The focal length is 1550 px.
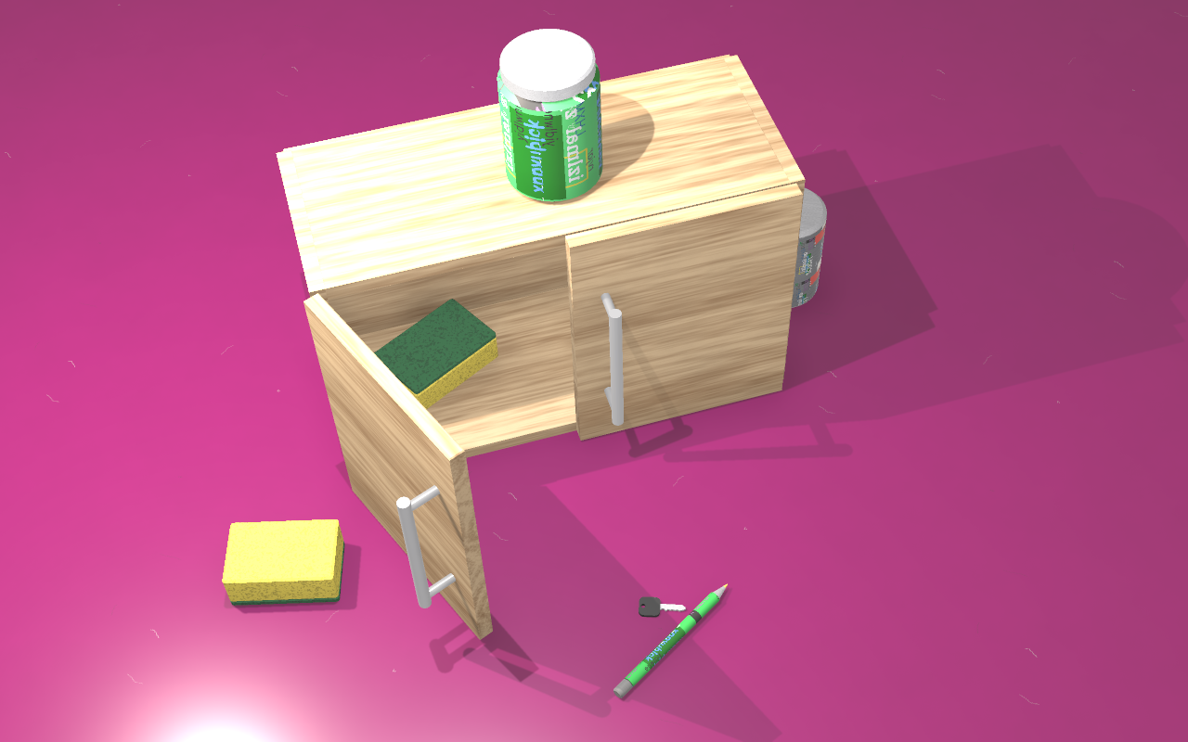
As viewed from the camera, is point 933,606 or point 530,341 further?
point 530,341

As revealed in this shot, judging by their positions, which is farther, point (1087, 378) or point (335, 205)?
point (1087, 378)

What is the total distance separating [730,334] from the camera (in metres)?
1.416

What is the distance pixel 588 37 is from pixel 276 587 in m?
0.824

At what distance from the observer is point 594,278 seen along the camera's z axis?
130.5 centimetres

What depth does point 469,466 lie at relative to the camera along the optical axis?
4.797 feet

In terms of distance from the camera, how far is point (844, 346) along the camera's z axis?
1542 millimetres

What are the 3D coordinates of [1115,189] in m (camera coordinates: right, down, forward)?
(0.563, -0.196, 1.671)

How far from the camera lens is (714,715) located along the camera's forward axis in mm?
1293

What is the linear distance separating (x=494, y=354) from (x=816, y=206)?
0.347m

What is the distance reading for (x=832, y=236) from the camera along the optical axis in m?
1.638

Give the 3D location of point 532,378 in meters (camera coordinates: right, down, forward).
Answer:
(-0.060, 0.008, 1.510)

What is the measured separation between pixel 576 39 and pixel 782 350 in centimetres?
38.0

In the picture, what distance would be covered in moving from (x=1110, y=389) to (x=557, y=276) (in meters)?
0.554

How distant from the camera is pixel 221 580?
139.0cm

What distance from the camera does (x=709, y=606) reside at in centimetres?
135.0

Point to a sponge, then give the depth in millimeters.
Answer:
[440,351], 1488 millimeters
